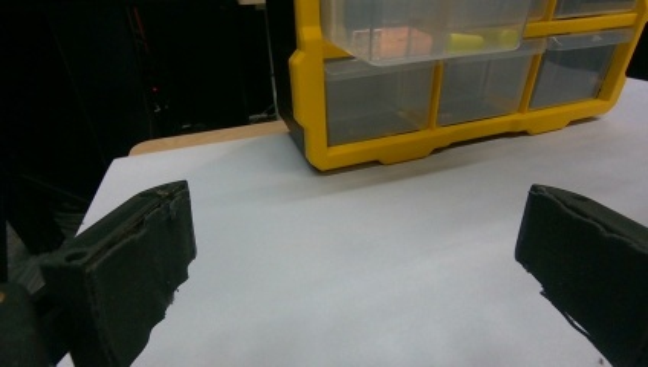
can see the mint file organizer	0
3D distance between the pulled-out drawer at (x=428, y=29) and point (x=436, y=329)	7.0 in
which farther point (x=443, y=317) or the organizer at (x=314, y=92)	the organizer at (x=314, y=92)
